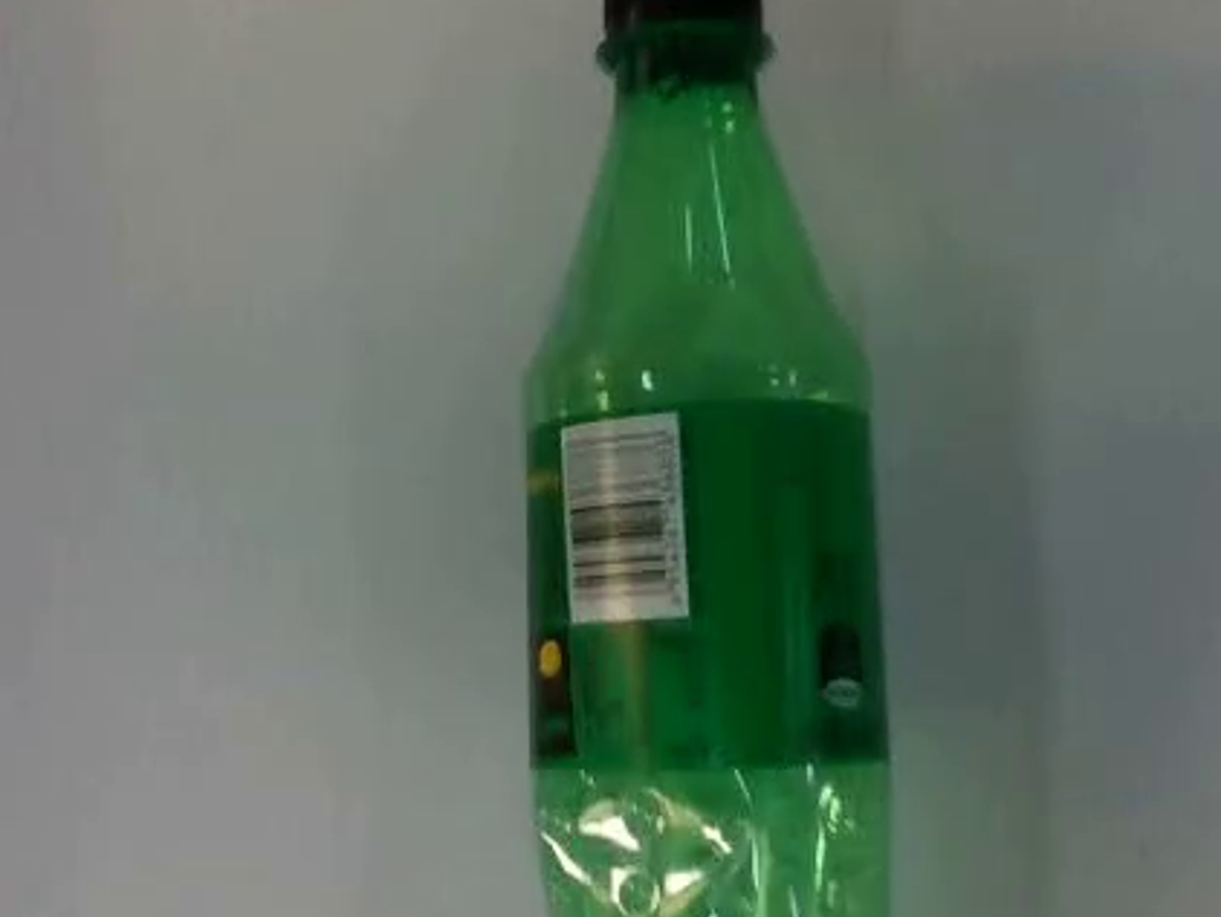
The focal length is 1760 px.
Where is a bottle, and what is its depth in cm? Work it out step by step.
Position in the image: (704, 577)
Edge pixels: (530, 612), (874, 593)
Span in pixels = sqrt((874 - 530)^2 + (612 - 593)^2) = 345 px
Physical span: about 5.9 cm
Distance = focal length * physical span / span in pixels = 1760 * 5.9 / 345 = 30.1 cm
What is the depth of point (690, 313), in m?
0.30
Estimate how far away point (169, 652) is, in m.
0.35
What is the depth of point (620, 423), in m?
0.30
